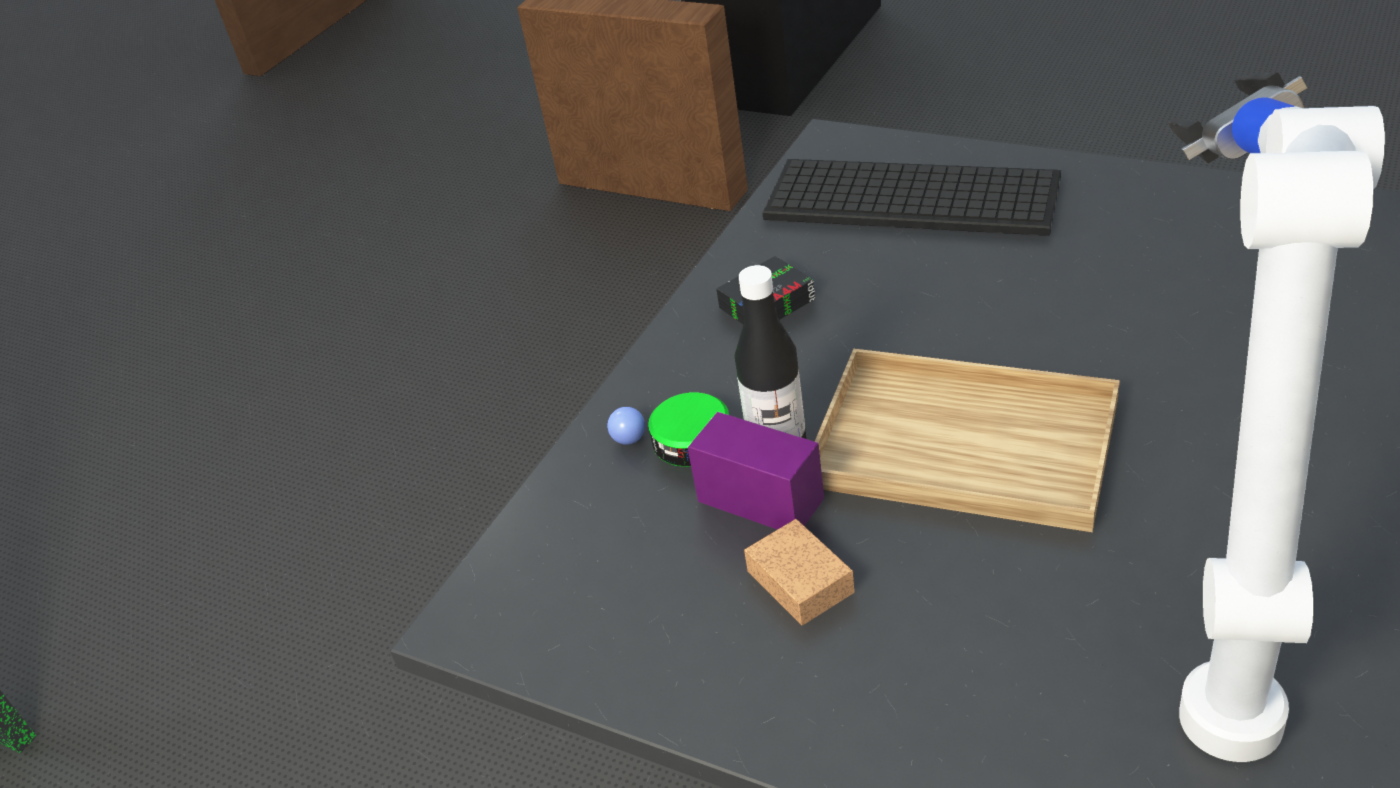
distance camera the block at (x=756, y=471)
Reply in plain English. Looks like 1.24 m.
What distance separates the bottle at (x=767, y=359) from the camera? Reply in plain English. The camera is 1.24 m from the bottle at (x=767, y=359).
how far the block at (x=756, y=471) from the bottle at (x=767, y=359)
Reply in plain English. 0.11 m
Assess if the spot at pixel (x=36, y=137) is at a larger distance from the camera than the can at (x=681, y=424). Yes.
Tell me the depth offset from the box at (x=799, y=571) to the spot at pixel (x=849, y=411). Reply in plain English. The spot at pixel (x=849, y=411) is 0.20 m farther back.
